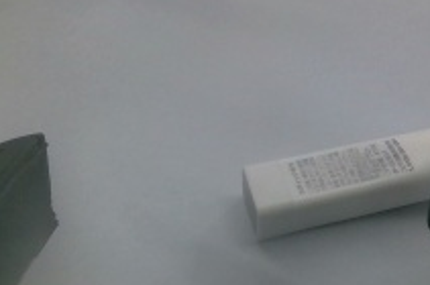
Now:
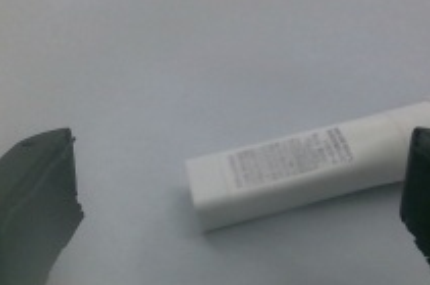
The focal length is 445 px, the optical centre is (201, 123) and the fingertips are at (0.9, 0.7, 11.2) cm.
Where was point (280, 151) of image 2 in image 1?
[340, 160]
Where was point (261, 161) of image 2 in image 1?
[322, 169]
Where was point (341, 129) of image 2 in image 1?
[399, 140]
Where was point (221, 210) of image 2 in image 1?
[283, 217]
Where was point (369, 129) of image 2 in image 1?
[427, 141]
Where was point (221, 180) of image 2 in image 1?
[282, 186]
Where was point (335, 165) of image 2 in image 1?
[396, 175]
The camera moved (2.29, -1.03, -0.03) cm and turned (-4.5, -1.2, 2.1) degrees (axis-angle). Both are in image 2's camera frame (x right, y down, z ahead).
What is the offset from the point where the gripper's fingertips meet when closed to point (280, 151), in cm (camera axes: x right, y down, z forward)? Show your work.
Match in image 1: (340, 160)
Lens distortion: small
With the camera's turn undone = (340, 160) rotated by (4.5, 1.2, -2.1) degrees = (350, 120)
Shift in x = 350 - 280 = 70 px
Pixels from centre = 350 - 201 = 149 px
Depth = (focal length * move right - pixels from centre * move ahead) / shift = (445 * 2.29 - 149 * (-0.03)) / 70 = (1019.05 - (-4.47)) / 70 = 1023.52 / 70 = 14.6 cm
Right of the camera = (x - centre x) * depth / focal length = (280 - 201) * 14.6 / 445 = 2.6 cm
Down from the camera = (y - centre y) * depth / focal length = (151 - 123) * 14.6 / 445 = 0.9 cm
From the fingertips = (right, down, depth) - fingertips = (2.6, 0.9, 14.6) - (0.9, 0.7, 11.2) = (1.7, 0.2, 3.4) cm
Between the fingers? no
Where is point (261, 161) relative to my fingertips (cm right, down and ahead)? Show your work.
Match in image 1: (322, 169)
Lens distortion: small
With the camera's turn undone = (322, 169) rotated by (4.5, 1.2, -2.1) degrees = (332, 129)
Shift in x = 332 - 261 = 71 px
Pixels from centre = 332 - 201 = 131 px
Depth = (focal length * move right - pixels from centre * move ahead) / shift = (445 * 2.29 - 131 * (-0.03)) / 71 = (1019.05 - (-3.93)) / 71 = 1022.98 / 71 = 14.4 cm
Right of the camera = (x - centre x) * depth / focal length = (261 - 201) * 14.4 / 445 = 1.9 cm
Down from the camera = (y - centre y) * depth / focal length = (161 - 123) * 14.4 / 445 = 1.2 cm
From the fingertips = (right, down, depth) - fingertips = (1.9, 1.2, 14.4) - (0.9, 0.7, 11.2) = (1.0, 0.5, 3.2) cm
Between the fingers? no
